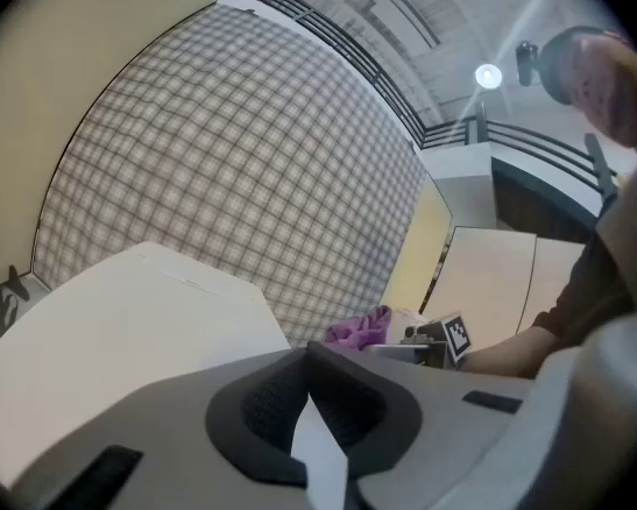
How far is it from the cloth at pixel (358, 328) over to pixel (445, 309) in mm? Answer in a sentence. The distance from the cloth at pixel (358, 328) to pixel (445, 309) is 1826mm.
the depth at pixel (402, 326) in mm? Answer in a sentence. Seen from the camera, pixel (402, 326) lies at a depth of 1098mm.
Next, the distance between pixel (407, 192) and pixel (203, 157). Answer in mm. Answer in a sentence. Taking depth into account, pixel (407, 192) and pixel (203, 157) are 1267mm apart.
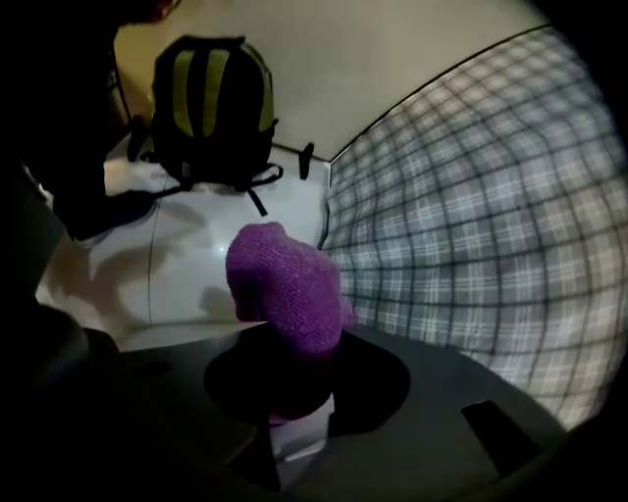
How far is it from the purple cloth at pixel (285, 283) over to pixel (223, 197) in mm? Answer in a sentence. The distance from the purple cloth at pixel (285, 283) to pixel (223, 197) is 512mm.
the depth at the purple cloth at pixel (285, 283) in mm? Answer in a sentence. Seen from the camera, the purple cloth at pixel (285, 283) lies at a depth of 72mm.
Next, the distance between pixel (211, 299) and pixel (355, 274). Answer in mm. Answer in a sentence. Taking depth into account, pixel (211, 299) and pixel (355, 274) are 454mm apart.
